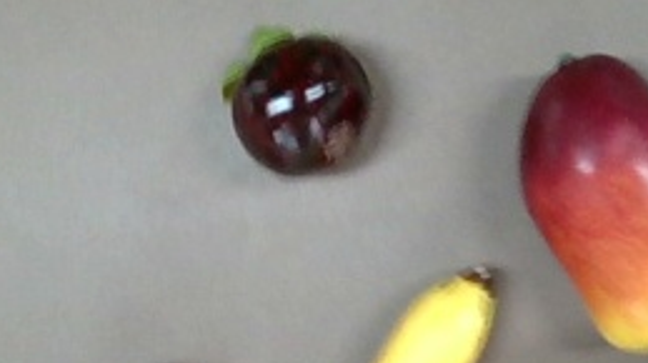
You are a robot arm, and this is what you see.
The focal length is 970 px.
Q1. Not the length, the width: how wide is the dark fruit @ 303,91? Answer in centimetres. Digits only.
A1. 5.8

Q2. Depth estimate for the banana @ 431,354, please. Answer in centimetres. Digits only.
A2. 41.2

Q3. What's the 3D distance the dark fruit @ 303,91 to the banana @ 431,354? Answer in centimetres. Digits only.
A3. 12.2

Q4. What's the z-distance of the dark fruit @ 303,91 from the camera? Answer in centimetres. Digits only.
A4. 39.6

